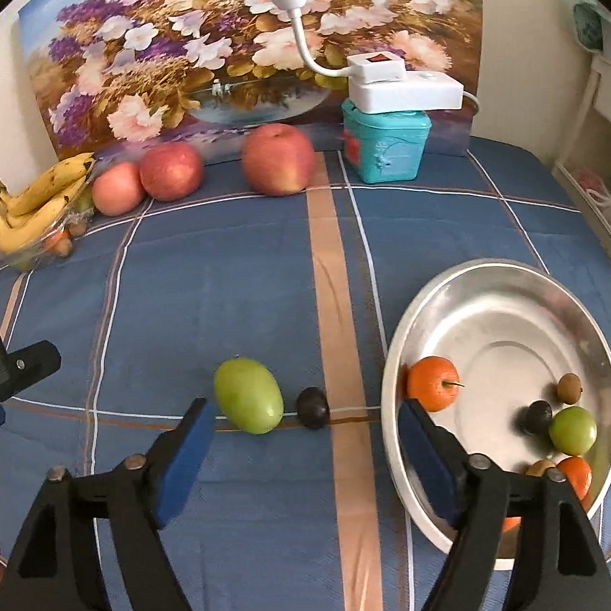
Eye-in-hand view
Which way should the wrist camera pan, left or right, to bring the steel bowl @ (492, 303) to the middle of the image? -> Right
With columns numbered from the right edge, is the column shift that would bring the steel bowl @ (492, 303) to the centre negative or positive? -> Positive
